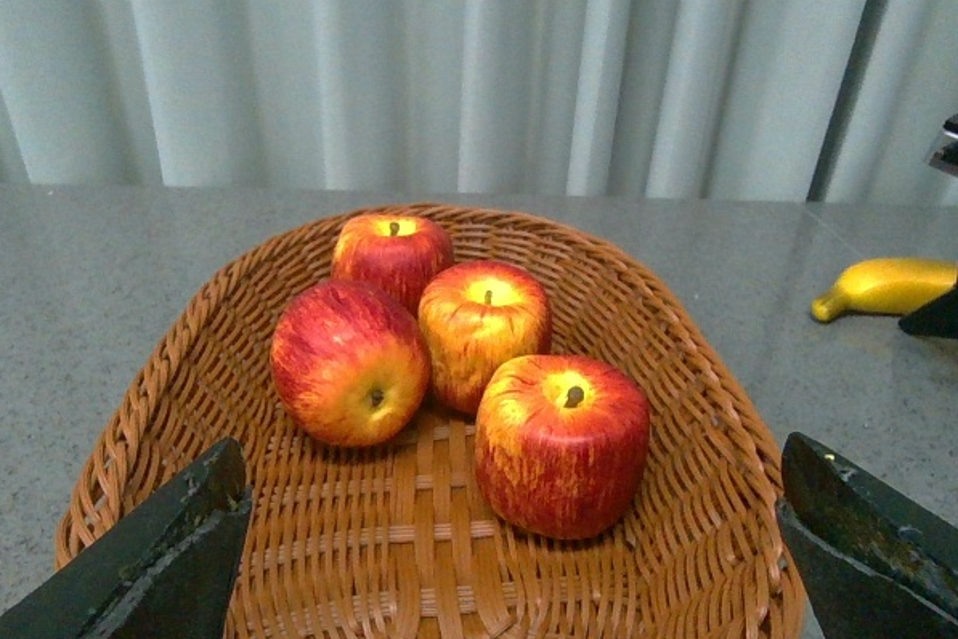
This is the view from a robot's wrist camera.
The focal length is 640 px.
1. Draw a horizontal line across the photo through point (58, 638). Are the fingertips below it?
No.
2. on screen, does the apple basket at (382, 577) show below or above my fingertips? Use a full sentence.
The apple basket at (382, 577) appears below the fingertips in the image.
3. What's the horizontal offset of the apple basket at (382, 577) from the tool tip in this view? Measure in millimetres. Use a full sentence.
Seen from the wrist camera, the apple basket at (382, 577) is offset from the fingertips by 32 millimetres left.
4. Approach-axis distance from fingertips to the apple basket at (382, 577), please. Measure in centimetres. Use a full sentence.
Along where the gripper points, the separation between its tips and the apple basket at (382, 577) is 8.4 centimetres.
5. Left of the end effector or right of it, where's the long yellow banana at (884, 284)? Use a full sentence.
In this image, the long yellow banana at (884, 284) sits on the gripper's right.
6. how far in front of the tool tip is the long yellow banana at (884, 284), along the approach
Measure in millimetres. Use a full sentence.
Projected onto the approach axis, the distance from the fingertips to the long yellow banana at (884, 284) comes to 302 millimetres.
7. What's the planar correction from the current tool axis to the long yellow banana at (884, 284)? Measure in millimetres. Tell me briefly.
Shift 290 millimetres right and 130 millimetres down.
